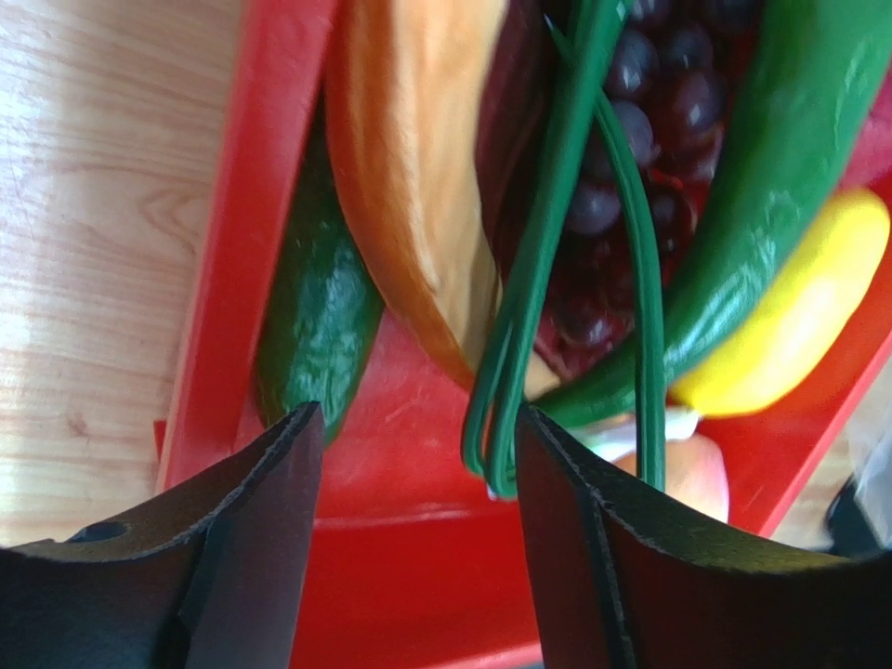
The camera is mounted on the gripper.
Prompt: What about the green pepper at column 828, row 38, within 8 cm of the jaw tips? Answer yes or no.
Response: no

